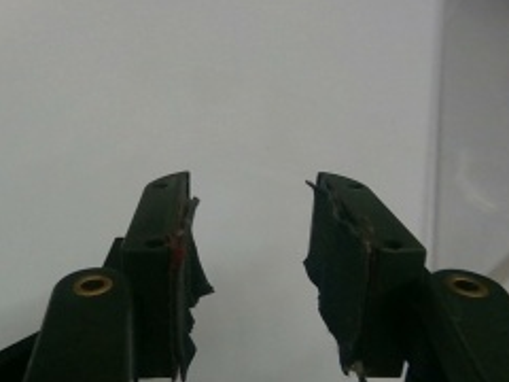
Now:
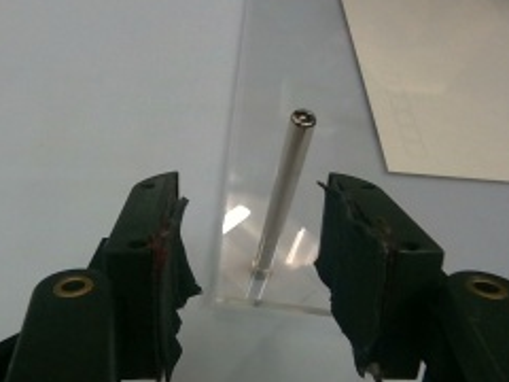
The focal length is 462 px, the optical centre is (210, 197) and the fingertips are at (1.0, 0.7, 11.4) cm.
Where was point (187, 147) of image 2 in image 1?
[393, 182]
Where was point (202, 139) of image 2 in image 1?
[407, 176]
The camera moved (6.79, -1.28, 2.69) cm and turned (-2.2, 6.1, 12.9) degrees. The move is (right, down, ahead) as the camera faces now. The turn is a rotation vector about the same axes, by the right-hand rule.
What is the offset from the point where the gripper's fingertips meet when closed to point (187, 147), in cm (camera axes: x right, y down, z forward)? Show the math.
Match in image 1: (393, 182)
Lens distortion: small
Without the rotation = (393, 182) rotated by (2.2, -6.1, -12.9) degrees = (330, 131)
Disparity in x = 330 - 187 = 143 px
Pixels from centre = 330 - 210 = 120 px
Depth = (focal length * move right - pixels from centre * move ahead) / disparity = (462 * 6.79 - 120 * 2.69) / 143 = (3136.98 - 322.8) / 143 = 2814.18 / 143 = 19.7 cm
Right of the camera = (x - centre x) * depth / focal length = (187 - 210) * 19.7 / 462 = -1.0 cm
Down from the camera = (y - centre y) * depth / focal length = (147 - 197) * 19.7 / 462 = -2.1 cm
From the fingertips = (right, down, depth) - fingertips = (-1.0, -2.1, 19.7) - (1.0, 0.7, 11.4) = (-2.0, -2.8, 8.3) cm
Would the fingertips close on that exact spot? no
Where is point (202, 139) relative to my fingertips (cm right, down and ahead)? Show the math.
Match in image 1: (407, 176)
Lens distortion: small
Without the rotation = (407, 176) rotated by (2.2, -6.1, -12.9) degrees = (341, 123)
Disparity in x = 341 - 202 = 139 px
Pixels from centre = 341 - 210 = 131 px
Depth = (focal length * move right - pixels from centre * move ahead) / disparity = (462 * 6.79 - 131 * 2.69) / 139 = (3136.98 - 352.39) / 139 = 2784.59 / 139 = 20.0 cm
Right of the camera = (x - centre x) * depth / focal length = (202 - 210) * 20.0 / 462 = -0.3 cm
Down from the camera = (y - centre y) * depth / focal length = (139 - 197) * 20.0 / 462 = -2.5 cm
From the fingertips = (right, down, depth) - fingertips = (-0.3, -2.5, 20.0) - (1.0, 0.7, 11.4) = (-1.3, -3.2, 8.6) cm
Would the fingertips close on that exact spot? no
